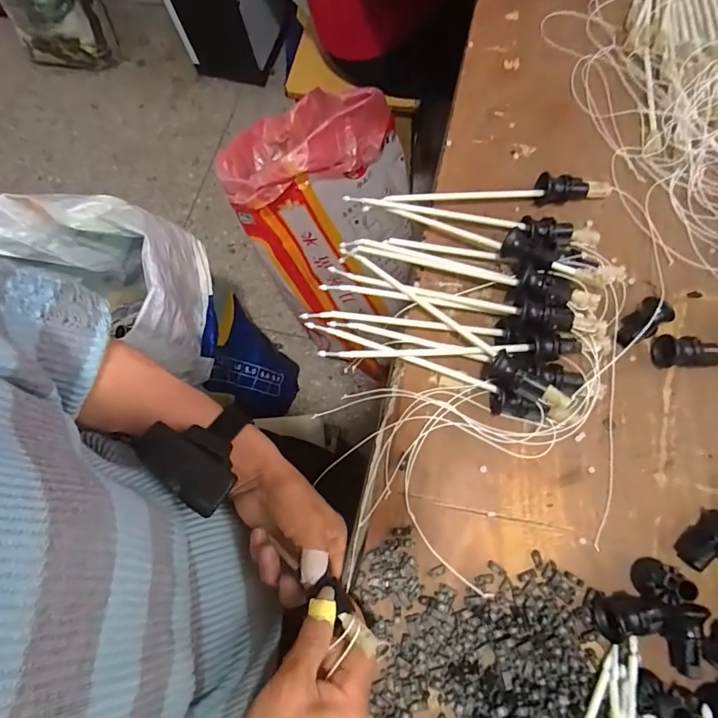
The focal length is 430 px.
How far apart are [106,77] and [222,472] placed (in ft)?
5.362

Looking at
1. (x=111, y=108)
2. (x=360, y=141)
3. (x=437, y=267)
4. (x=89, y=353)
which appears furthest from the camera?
(x=111, y=108)

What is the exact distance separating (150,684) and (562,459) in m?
0.325

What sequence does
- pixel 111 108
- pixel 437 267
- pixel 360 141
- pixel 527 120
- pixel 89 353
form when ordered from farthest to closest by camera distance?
pixel 111 108
pixel 360 141
pixel 527 120
pixel 437 267
pixel 89 353

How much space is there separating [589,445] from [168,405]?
0.348m

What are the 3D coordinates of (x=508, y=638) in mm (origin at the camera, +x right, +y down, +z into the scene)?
(113, 211, 319)

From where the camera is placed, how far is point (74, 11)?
1.266 metres

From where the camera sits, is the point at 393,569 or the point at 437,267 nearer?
the point at 393,569

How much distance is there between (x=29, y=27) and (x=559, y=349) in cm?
173.5

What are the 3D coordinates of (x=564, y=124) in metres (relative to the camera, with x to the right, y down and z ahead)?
(0.219, -0.249, 0.459)

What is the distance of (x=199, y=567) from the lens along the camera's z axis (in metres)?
0.318

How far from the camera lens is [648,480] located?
355 mm

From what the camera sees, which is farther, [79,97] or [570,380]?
[79,97]

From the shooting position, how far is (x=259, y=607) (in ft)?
1.105

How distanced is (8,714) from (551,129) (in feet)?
1.916

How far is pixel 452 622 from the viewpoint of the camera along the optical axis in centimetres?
32.8

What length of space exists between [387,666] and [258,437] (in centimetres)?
19.9

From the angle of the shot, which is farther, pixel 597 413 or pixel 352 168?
pixel 352 168

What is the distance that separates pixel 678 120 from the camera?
1.413 ft

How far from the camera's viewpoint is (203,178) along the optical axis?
1.267 meters

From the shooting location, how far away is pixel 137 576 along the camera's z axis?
8.92 inches

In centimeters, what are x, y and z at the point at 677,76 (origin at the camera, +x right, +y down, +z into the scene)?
(33.4, -29.6, 44.9)

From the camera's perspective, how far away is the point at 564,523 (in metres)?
0.348
